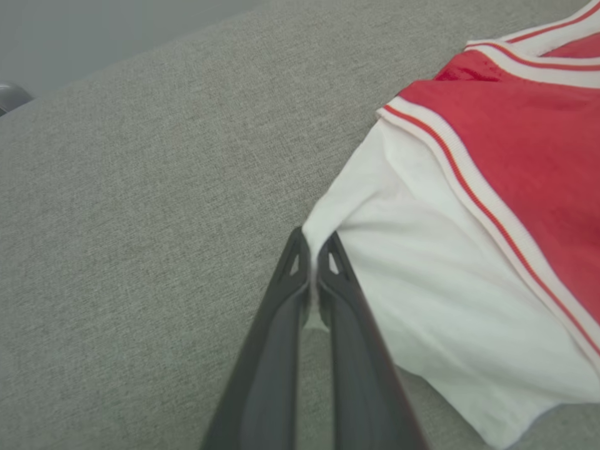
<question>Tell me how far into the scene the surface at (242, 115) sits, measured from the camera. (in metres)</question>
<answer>0.181</answer>
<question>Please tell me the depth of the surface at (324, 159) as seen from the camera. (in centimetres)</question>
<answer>16.4</answer>
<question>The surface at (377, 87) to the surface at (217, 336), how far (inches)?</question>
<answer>6.4</answer>
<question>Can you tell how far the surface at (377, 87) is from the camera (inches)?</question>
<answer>7.0</answer>
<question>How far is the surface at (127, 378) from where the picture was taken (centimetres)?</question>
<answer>13.9</answer>
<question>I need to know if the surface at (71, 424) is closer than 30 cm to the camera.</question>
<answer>yes</answer>
